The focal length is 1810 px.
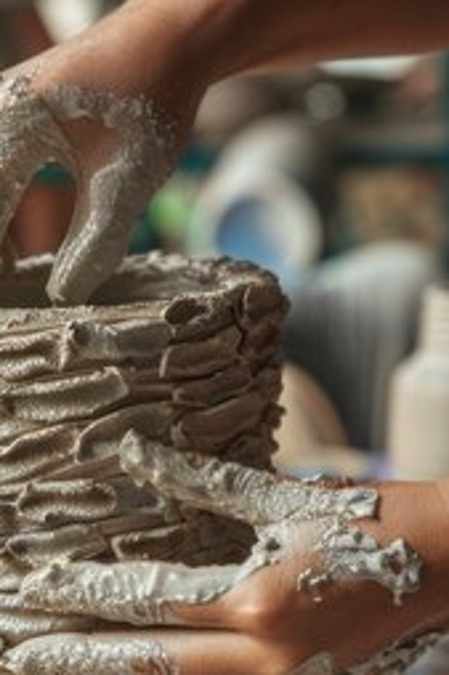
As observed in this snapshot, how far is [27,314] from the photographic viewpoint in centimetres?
137

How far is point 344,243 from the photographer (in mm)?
4840

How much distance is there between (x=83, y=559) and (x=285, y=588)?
0.63ft

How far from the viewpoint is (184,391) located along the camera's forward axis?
1379 millimetres

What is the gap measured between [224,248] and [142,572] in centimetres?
336

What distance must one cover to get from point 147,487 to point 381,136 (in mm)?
3658

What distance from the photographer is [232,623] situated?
1264 mm

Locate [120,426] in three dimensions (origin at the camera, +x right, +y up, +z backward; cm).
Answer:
(-8, -7, -136)

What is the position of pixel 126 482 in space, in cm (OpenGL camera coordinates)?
(-7, -11, -137)

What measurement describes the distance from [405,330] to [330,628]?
2526 millimetres

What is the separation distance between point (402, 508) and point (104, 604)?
0.77 ft

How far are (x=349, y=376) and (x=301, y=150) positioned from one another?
1030 millimetres

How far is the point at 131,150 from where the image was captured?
1.53m

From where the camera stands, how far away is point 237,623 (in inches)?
49.6

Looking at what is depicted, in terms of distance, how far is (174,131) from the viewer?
1559 mm

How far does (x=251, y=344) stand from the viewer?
145 cm

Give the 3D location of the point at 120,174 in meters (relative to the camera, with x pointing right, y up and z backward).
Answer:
(-0.09, 0.13, -1.51)

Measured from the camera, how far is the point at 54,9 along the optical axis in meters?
9.72
